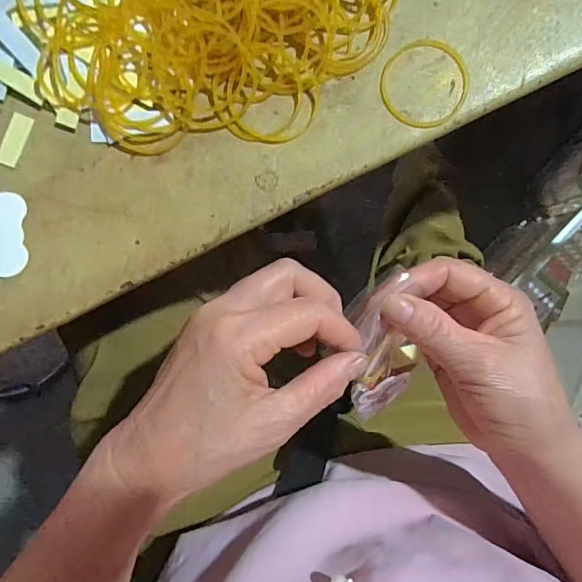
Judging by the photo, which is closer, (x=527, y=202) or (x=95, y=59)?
(x=95, y=59)

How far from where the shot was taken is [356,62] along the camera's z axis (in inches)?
10.08

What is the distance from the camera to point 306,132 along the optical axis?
0.845 ft

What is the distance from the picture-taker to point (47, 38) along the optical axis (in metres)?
0.26

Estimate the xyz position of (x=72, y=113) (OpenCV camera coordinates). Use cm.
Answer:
(-11.6, -9.6, 25.9)

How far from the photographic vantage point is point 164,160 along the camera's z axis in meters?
0.26

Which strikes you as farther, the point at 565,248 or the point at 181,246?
the point at 565,248

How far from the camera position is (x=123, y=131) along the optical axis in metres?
0.26

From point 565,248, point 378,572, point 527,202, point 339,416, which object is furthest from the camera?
point 527,202

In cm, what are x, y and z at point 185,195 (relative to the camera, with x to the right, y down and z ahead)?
(-5.7, -5.3, 26.0)

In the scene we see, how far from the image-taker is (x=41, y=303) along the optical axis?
0.859 feet

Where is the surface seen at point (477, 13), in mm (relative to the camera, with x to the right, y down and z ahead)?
(106, -156, 252)

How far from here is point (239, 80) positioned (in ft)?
0.83

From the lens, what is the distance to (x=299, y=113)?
258 millimetres

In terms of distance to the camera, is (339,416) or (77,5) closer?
(77,5)

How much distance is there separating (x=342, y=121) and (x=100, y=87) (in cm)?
13.0

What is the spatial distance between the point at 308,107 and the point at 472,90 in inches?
3.64

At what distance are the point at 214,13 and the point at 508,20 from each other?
0.531 ft

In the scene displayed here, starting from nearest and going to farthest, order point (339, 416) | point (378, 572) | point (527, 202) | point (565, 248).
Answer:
point (378, 572)
point (339, 416)
point (565, 248)
point (527, 202)

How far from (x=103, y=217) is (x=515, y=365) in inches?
9.14

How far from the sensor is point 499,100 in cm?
25.3

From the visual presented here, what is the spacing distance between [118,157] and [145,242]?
49 mm

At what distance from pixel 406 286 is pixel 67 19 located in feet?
0.74
